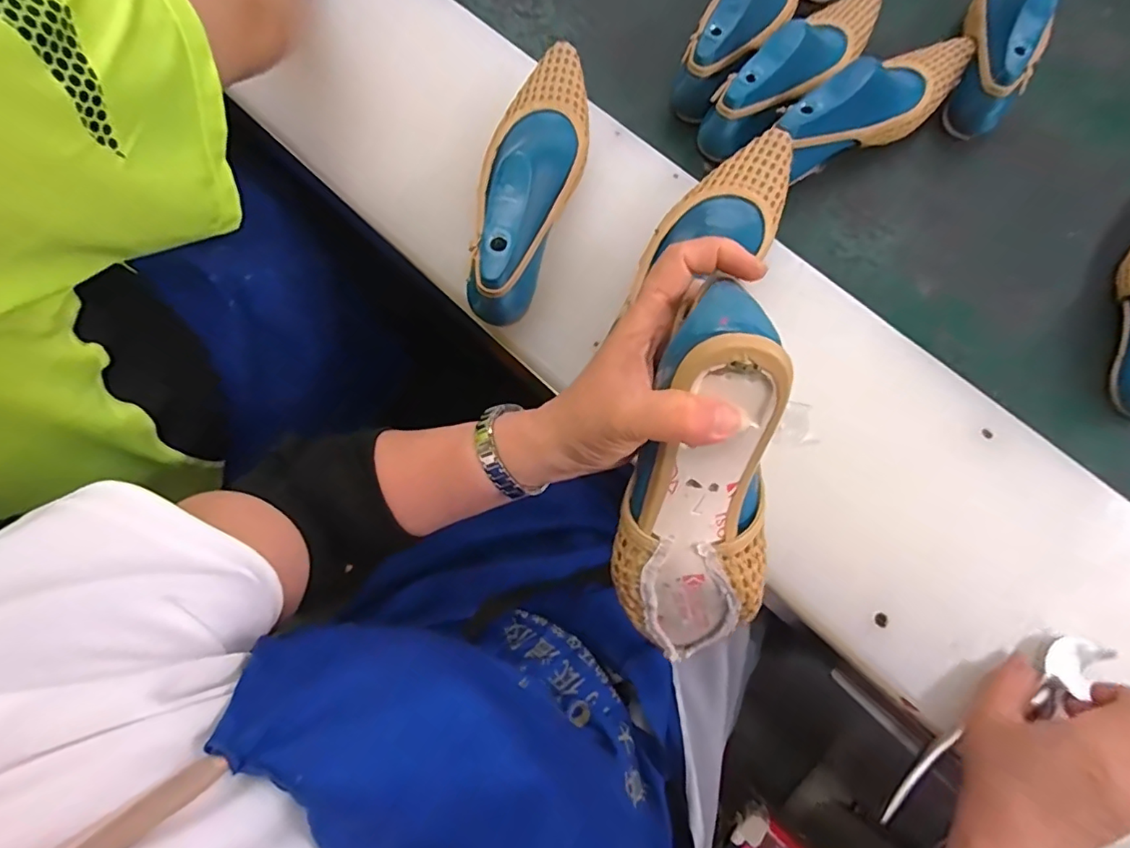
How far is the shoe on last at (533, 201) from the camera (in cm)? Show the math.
Endpoints: (576, 54), (474, 314)
True size ≈ 22.0 cm
Size in pixels = sqrt((576 - 474)^2 + (314 - 54)^2) = 279 px
Focal length ≈ 540 px
Distance from the camera = focal length * true size / size in pixels = 540 * 22.0 / 279 = 42.6 cm
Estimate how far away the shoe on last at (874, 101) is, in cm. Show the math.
Endpoints: (776, 126), (974, 43)
True size ≈ 20.6 cm
Size in pixels = sqrt((974 - 776)^2 + (126 - 43)^2) = 215 px
Distance from the camera = focal length * true size / size in pixels = 540 * 20.6 / 215 = 51.7 cm
